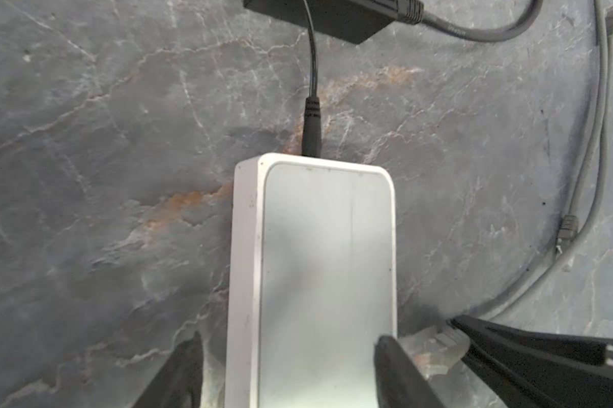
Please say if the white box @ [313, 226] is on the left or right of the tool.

Should be right.

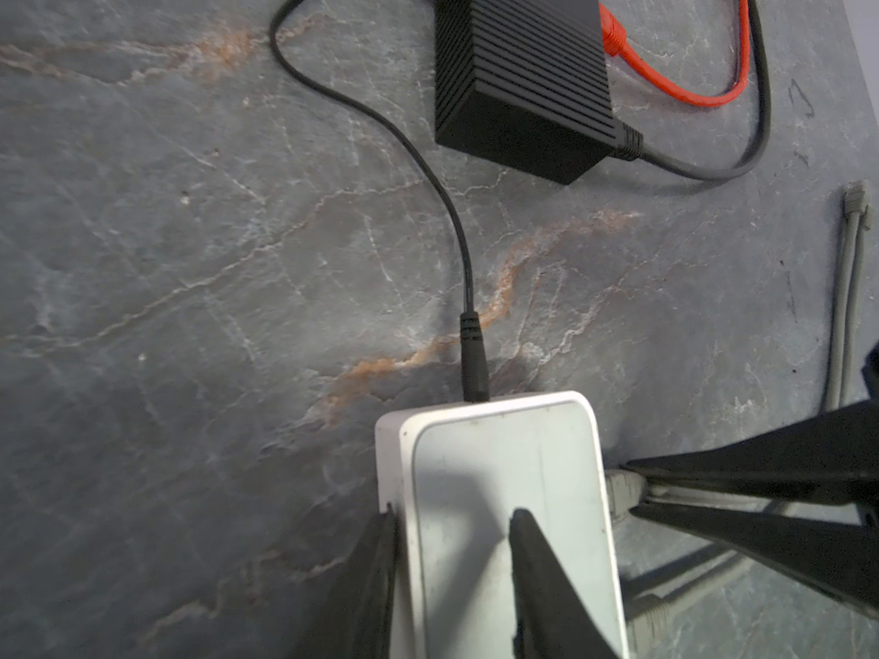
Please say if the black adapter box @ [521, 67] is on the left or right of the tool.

Should be right.

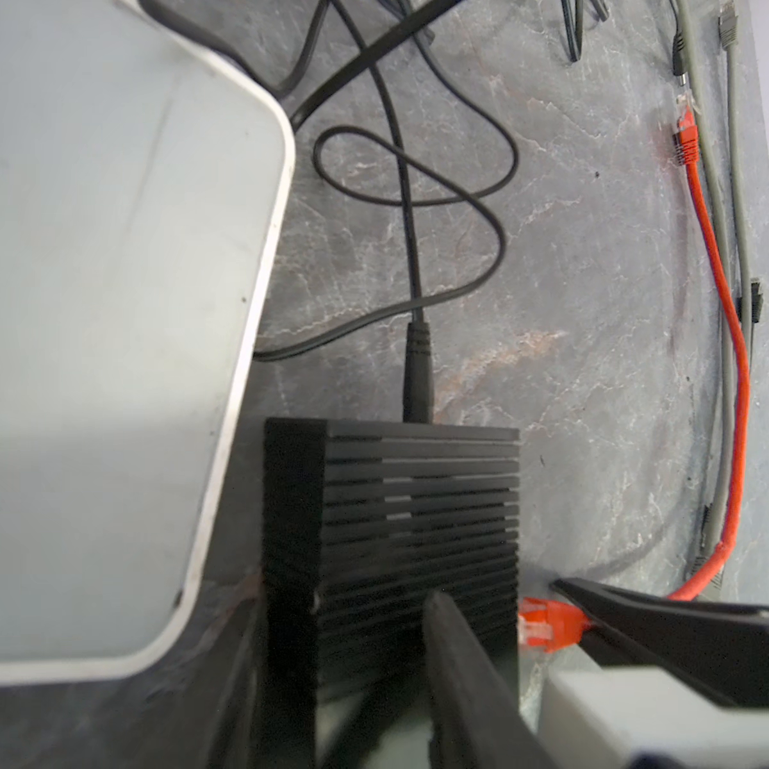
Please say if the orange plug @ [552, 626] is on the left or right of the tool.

Should be right.

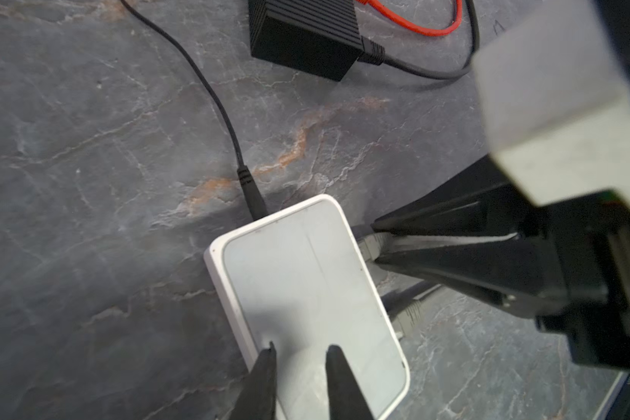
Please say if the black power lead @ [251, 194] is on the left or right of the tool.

Should be left.

